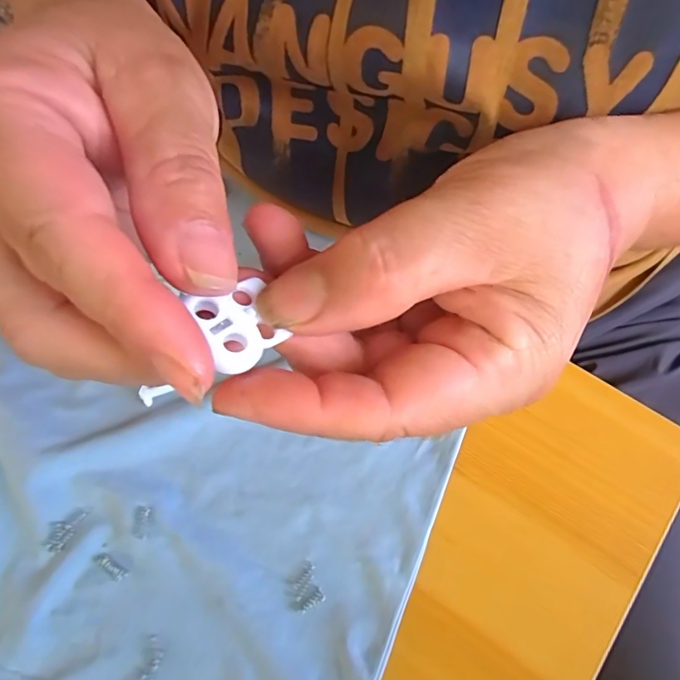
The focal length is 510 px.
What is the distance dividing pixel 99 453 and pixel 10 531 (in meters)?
0.048

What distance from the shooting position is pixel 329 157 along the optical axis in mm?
215

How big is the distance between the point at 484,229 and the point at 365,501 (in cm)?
13.4

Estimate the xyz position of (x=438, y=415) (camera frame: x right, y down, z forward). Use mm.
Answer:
(24, 18, 119)

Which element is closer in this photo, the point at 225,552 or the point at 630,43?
the point at 630,43

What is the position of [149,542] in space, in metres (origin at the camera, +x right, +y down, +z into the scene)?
(-0.077, 0.083, 0.210)

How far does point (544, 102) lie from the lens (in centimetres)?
16.3

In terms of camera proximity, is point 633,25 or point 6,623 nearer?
point 633,25

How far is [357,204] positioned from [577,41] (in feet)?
0.324

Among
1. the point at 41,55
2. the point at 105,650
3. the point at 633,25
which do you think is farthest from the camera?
the point at 105,650

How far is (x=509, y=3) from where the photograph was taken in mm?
149

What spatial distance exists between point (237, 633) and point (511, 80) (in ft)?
0.732

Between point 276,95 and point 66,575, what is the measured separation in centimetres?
21.1

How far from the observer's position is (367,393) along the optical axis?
0.387 feet

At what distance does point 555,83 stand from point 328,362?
116 millimetres

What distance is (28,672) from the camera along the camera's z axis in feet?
0.665

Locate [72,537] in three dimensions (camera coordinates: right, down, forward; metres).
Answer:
(-0.111, 0.083, 0.217)

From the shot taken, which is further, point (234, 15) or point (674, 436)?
point (674, 436)

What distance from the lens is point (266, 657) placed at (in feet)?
0.635

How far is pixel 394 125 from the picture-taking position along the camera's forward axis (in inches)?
7.60

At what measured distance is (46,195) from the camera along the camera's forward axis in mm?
105

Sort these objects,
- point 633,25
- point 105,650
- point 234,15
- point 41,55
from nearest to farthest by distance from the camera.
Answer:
point 41,55 < point 633,25 < point 234,15 < point 105,650

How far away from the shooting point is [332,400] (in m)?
0.118
